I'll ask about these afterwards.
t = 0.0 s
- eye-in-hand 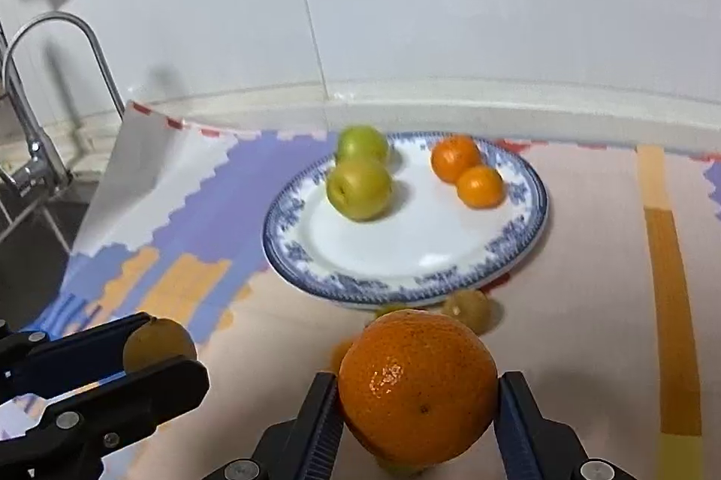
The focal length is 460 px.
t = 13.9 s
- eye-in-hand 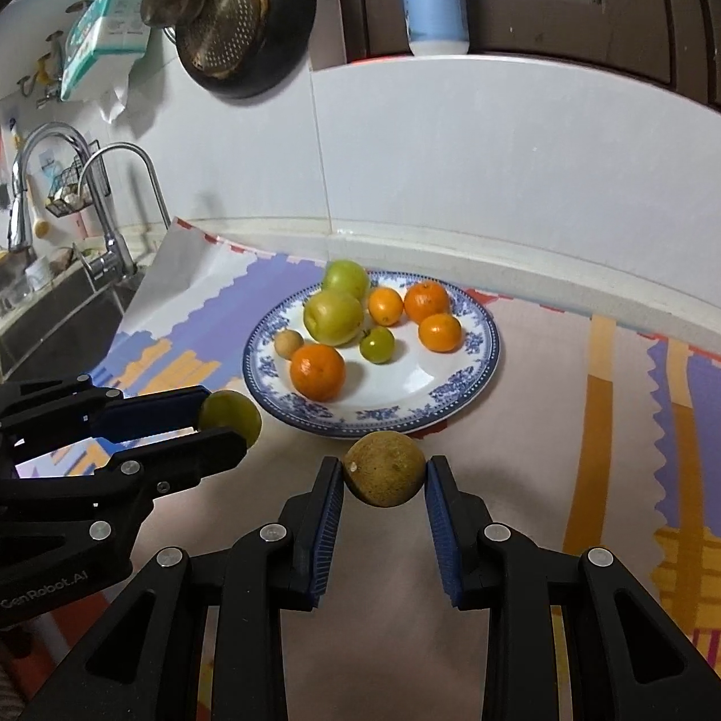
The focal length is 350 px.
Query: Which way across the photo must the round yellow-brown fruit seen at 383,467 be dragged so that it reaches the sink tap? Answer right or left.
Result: Left.
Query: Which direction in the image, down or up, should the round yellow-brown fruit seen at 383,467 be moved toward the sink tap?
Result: Up.
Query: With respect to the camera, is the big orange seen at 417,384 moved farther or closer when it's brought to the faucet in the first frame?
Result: Farther.
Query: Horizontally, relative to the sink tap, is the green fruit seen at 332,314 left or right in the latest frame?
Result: Right.
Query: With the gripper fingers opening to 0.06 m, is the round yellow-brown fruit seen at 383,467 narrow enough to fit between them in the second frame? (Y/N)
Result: Y.
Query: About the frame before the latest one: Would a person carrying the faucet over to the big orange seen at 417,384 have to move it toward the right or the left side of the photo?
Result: Right.
